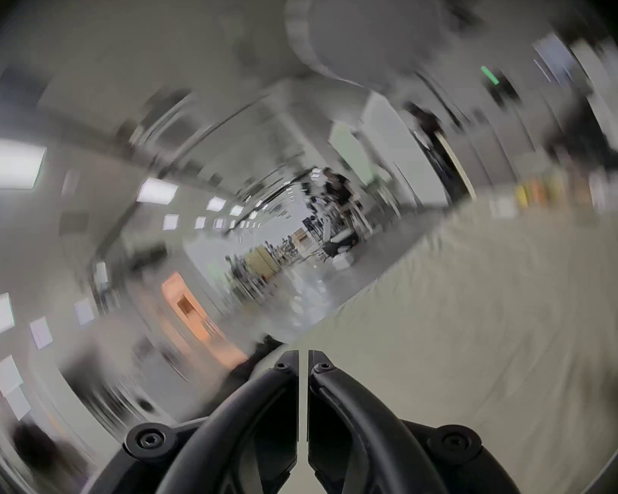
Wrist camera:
1. Depth-wise, the spot at pixel (364, 139) or the spot at pixel (425, 266): which comes first?
A: the spot at pixel (425, 266)
B: the spot at pixel (364, 139)
A
2. How far is the spot at pixel (344, 255) from me, looking through this camera?
A: 5.84 m
B: 1.70 m
C: 3.15 m
C
3. Between the spot at pixel (300, 313) and the spot at pixel (328, 204), what's the distance?
A: 3.86 m
B: 2.26 m
B
4. How far is the spot at pixel (300, 313) from where the picture was taken?
A: 5.52 m
B: 2.76 m
C: 1.38 m
D: 11.05 m
B
5. From the camera, how far is the spot at pixel (442, 317)?
A: 0.44 m
B: 0.23 m
A
6. What is the distance between the camera and the spot at pixel (328, 204)?
A: 2.16 m
B: 4.15 m
C: 7.97 m
B
